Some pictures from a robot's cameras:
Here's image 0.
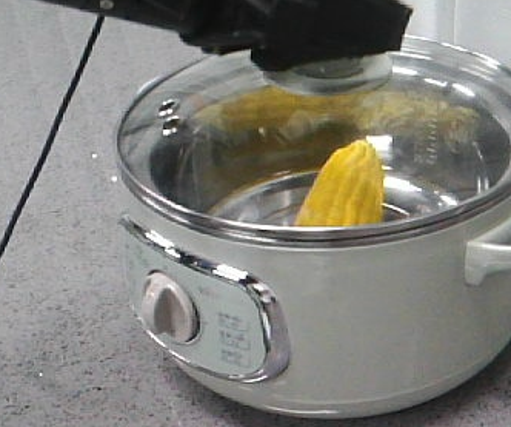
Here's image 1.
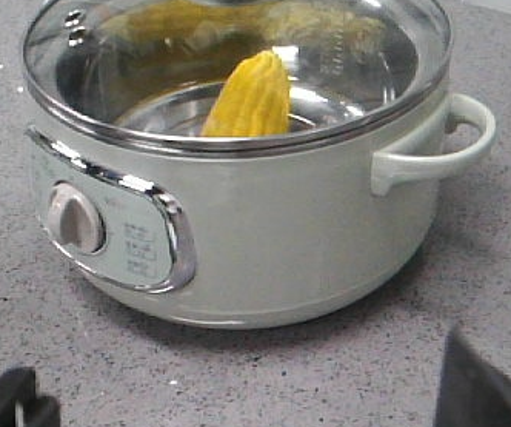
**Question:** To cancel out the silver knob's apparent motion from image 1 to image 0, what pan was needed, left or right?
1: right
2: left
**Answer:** 1

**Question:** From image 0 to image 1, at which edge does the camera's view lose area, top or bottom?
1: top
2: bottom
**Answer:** 1

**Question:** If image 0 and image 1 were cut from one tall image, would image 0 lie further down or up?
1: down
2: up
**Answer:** 2

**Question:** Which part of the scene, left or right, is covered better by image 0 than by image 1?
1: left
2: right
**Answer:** 1

